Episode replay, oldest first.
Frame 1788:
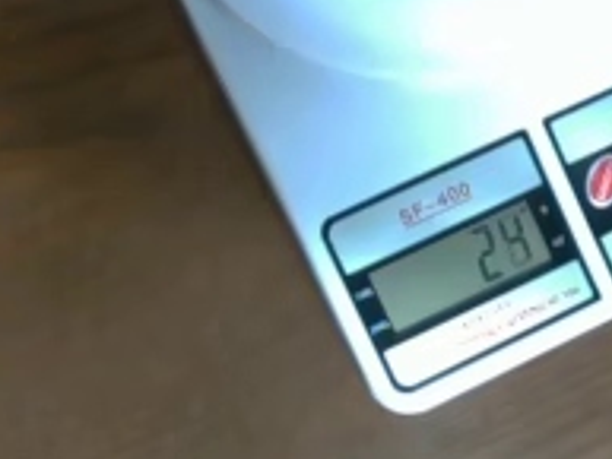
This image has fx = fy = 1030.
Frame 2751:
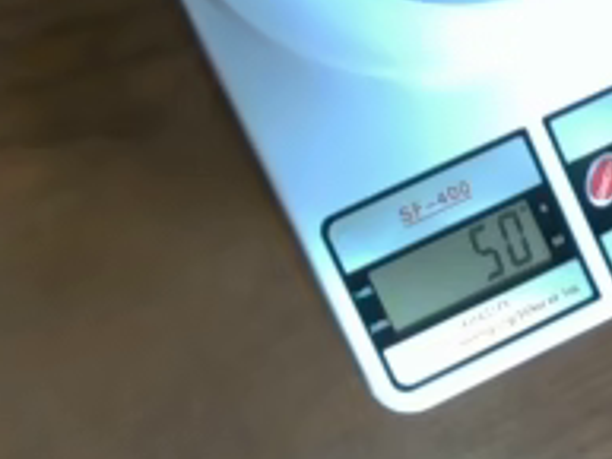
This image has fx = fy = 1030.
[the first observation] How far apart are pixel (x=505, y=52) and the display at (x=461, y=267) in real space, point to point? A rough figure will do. 6 cm
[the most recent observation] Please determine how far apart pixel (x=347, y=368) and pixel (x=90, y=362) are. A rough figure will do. 8 cm
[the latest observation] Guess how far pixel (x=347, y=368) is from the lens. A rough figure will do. 31 cm
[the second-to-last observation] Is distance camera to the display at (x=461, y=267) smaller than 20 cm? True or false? false
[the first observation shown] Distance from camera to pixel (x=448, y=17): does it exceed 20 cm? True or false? true
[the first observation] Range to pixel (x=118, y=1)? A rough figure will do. 34 cm
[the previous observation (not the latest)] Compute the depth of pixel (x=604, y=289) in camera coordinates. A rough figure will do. 30 cm
